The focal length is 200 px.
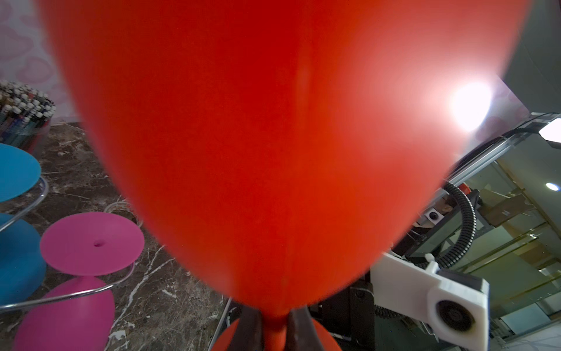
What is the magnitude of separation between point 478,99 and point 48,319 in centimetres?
34.4

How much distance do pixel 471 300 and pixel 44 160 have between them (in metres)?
0.803

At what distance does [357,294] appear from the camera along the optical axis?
0.283 feet

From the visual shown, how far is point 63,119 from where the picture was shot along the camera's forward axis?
60.4 centimetres

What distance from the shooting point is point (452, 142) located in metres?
0.060

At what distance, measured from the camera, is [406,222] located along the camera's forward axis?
69mm

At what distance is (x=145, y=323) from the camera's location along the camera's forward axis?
42.6 cm

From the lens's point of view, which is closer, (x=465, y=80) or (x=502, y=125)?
(x=465, y=80)

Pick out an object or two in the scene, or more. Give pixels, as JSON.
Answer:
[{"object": "bowl", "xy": [243, 151]}]

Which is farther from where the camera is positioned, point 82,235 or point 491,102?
point 491,102

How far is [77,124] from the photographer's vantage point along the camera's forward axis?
624 millimetres

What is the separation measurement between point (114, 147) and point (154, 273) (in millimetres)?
574

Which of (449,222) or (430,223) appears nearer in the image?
(449,222)

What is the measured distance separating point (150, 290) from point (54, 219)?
0.832 feet

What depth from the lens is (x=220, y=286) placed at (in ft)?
0.218

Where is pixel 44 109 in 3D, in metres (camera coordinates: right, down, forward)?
(-0.442, -0.120, 0.380)

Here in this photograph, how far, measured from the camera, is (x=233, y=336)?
64mm

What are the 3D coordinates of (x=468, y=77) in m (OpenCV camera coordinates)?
(0.053, -0.025, 0.053)
